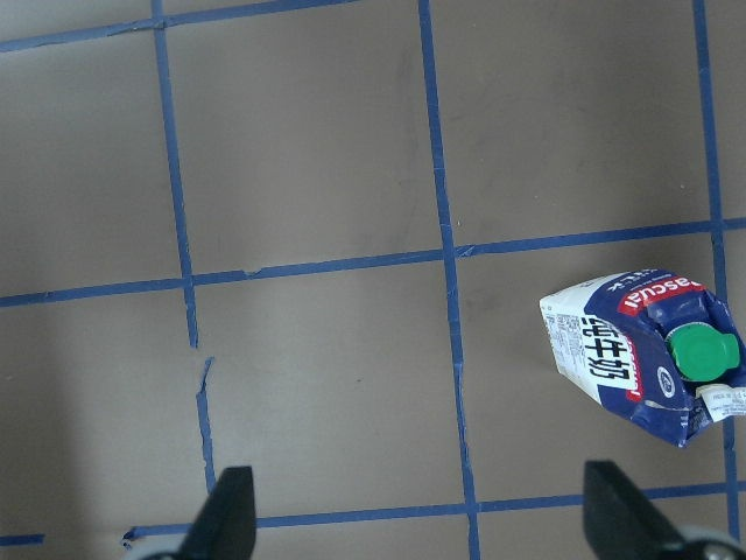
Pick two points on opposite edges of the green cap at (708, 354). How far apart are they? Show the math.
Actual span ~ 3.1 cm
Endpoints: (694, 323), (718, 376)
Apparent span = sqrt((718 - 694)**2 + (376 - 323)**2) = 58 px
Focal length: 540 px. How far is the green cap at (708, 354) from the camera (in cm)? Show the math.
Distance from the camera = focal length * actual span / apparent span = 540 * 3.1 / 58 = 28.9 cm
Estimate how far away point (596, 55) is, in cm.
46.6
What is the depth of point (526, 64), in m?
0.470
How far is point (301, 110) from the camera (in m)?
0.485
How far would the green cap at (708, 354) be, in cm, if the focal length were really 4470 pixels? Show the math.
Distance from the camera = focal length * actual span / apparent span = 4470 * 3.1 / 58 = 238.9 cm
